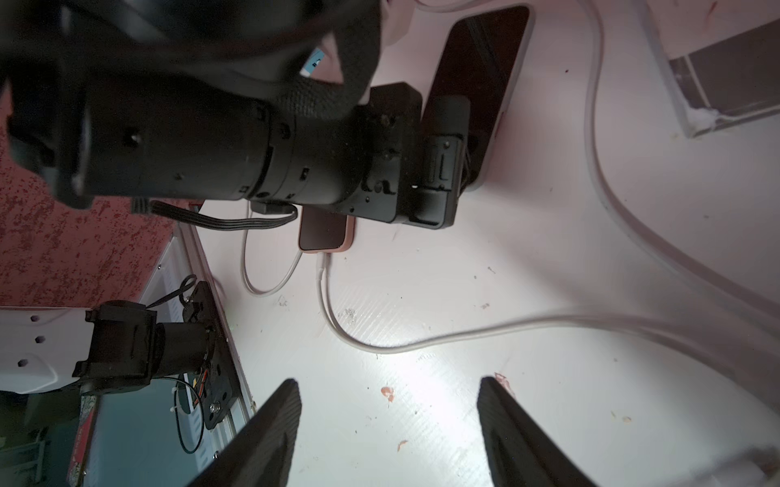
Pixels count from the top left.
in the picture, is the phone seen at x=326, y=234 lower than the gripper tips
no
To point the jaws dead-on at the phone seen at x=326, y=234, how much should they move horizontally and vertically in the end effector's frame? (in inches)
left by 2.6 inches / down by 1.6 inches
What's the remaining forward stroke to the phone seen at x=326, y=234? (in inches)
~8.0 inches
